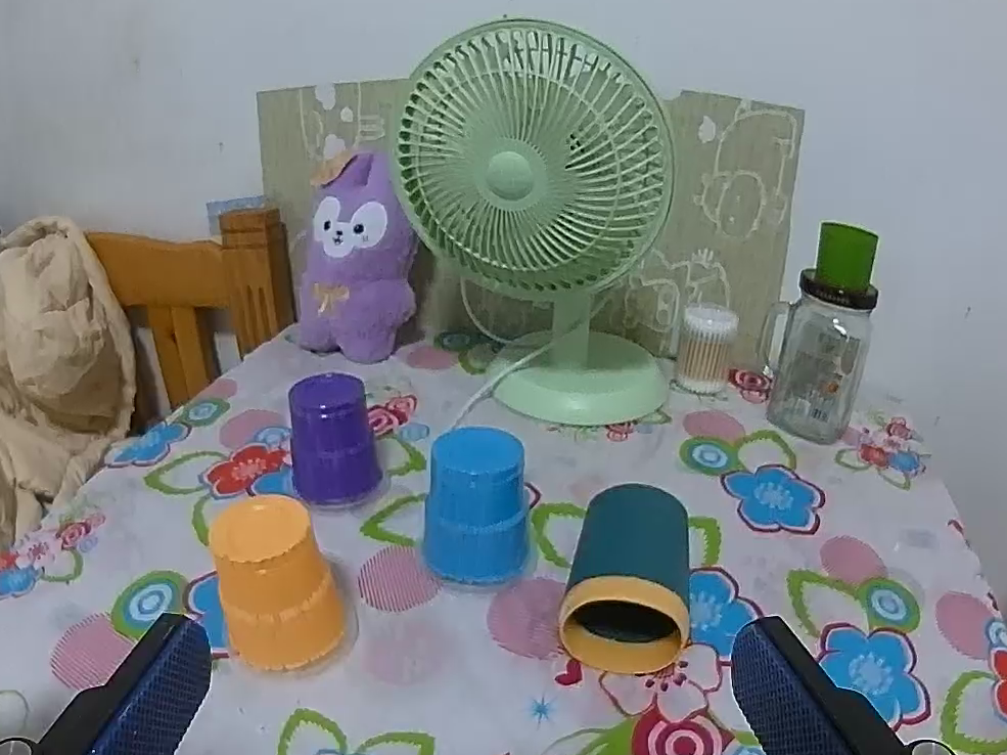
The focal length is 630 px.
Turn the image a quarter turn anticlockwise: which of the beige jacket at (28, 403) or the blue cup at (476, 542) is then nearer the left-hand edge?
The beige jacket
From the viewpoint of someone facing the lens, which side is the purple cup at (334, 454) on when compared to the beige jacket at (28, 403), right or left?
Left
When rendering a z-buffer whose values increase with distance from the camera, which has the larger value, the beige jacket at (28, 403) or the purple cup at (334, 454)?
The beige jacket
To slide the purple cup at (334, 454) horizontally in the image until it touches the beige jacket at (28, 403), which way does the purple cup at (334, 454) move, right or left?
Left
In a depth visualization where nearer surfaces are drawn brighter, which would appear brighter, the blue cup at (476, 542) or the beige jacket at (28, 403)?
The blue cup
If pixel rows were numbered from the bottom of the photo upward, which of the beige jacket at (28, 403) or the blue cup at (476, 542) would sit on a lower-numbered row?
The blue cup
